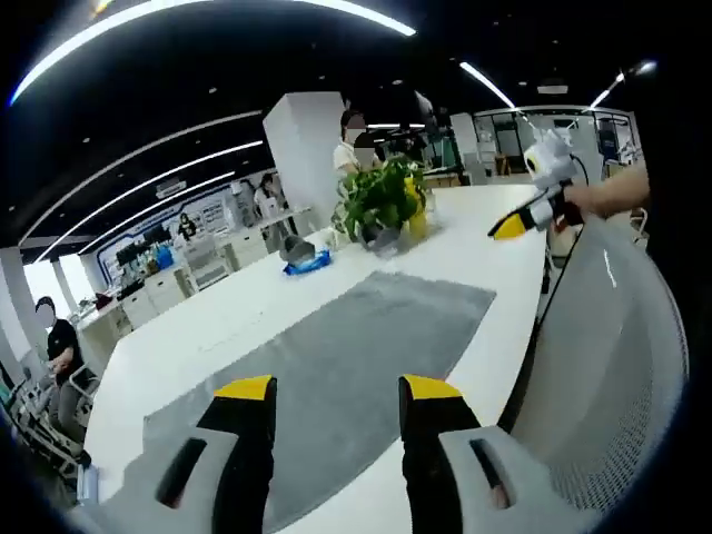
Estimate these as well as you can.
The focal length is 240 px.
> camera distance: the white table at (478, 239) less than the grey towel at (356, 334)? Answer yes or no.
no
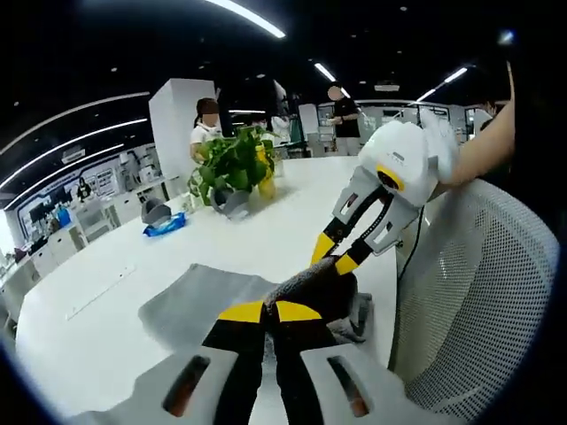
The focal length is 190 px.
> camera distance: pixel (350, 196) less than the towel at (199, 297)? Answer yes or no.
yes
